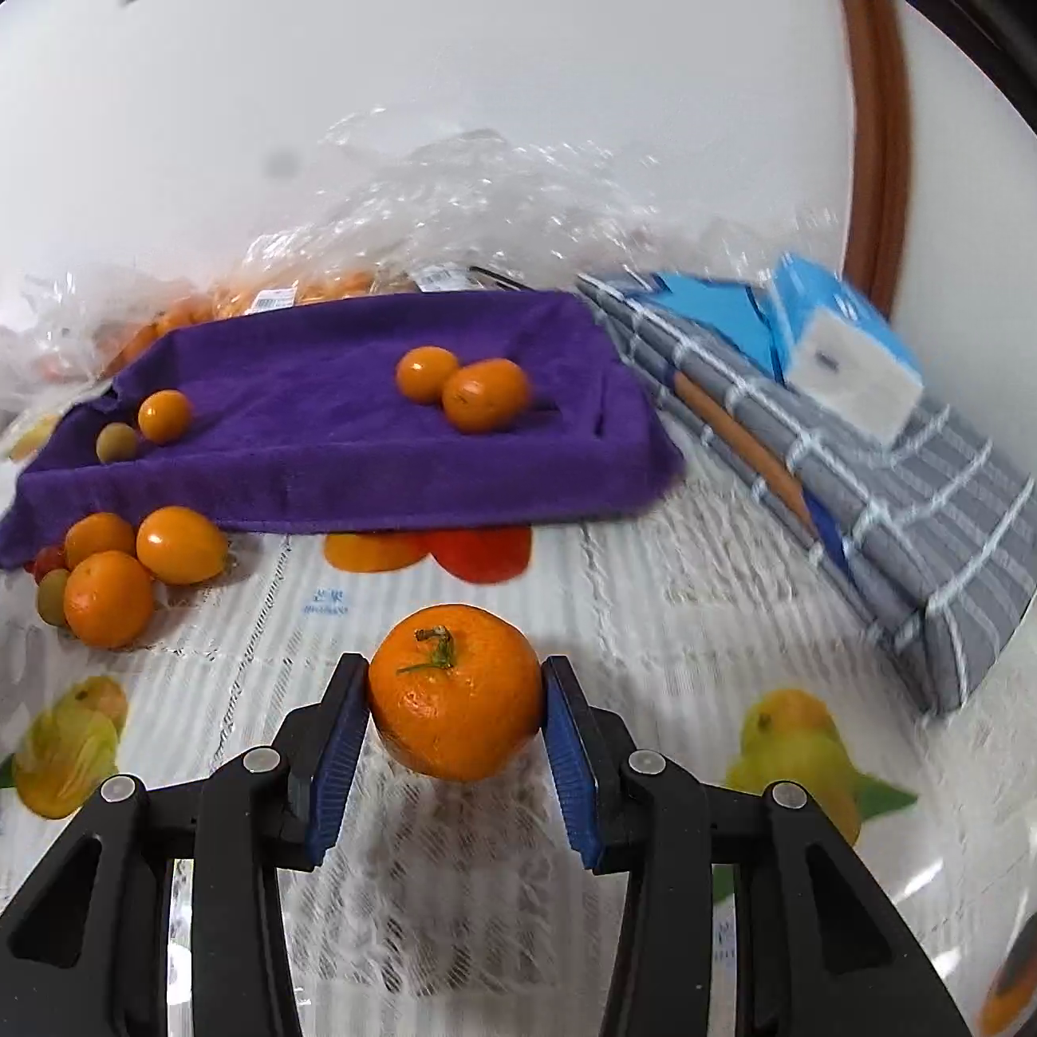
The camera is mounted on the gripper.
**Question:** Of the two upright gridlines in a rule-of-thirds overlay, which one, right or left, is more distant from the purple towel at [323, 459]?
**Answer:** Right

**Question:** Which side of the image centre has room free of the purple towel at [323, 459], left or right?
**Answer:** Right

